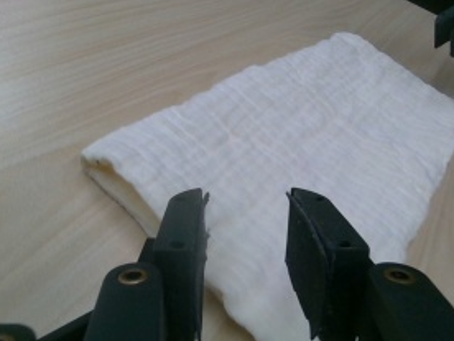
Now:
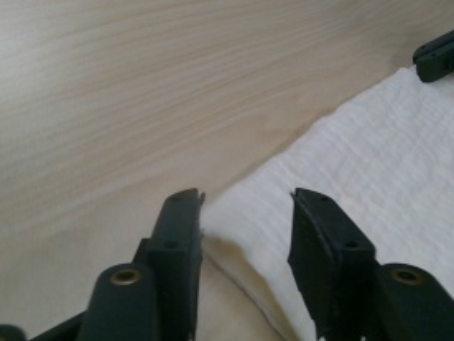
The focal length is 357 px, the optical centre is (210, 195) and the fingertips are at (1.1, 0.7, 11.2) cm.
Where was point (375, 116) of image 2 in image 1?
[276, 75]
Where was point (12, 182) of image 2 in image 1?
out of view
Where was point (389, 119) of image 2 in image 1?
[290, 77]
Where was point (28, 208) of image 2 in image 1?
out of view
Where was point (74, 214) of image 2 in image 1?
out of view
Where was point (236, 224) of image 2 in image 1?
[128, 163]
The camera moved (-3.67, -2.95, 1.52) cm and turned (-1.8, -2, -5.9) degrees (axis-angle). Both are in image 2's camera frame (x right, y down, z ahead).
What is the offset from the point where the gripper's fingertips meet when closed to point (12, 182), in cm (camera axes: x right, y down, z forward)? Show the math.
In image 1: out of view, so can't triangulate
Estimated depth ≈ 14.3 cm
Right of the camera = (x − centre x) × depth ÷ focal length = (12 − 210) × 14.3 ÷ 357 = -7.9 cm
Down from the camera = (y − centre y) × depth ÷ focal length = (182 − 195) × 14.3 ÷ 357 = -0.5 cm
Offset = (right, down, depth) − fingertips = (-7.9, -0.5, 14.3) − (1.1, 0.7, 11.2) = (-9.0, -1.2, 3.1) cm
If I closed now, would that point be between the fingertips? no
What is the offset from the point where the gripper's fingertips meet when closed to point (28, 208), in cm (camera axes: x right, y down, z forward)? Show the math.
In image 1: out of view, so can't triangulate
Estimated depth ≈ 13.9 cm
Right of the camera = (x − centre x) × depth ÷ focal length = (28 − 210) × 13.9 ÷ 357 = -7.1 cm
Down from the camera = (y − centre y) × depth ÷ focal length = (208 − 195) × 13.9 ÷ 357 = 0.5 cm
Offset = (right, down, depth) − fingertips = (-7.1, 0.5, 13.9) − (1.1, 0.7, 11.2) = (-8.2, -0.2, 2.7) cm
If I closed now, would that point be between the fingertips? no
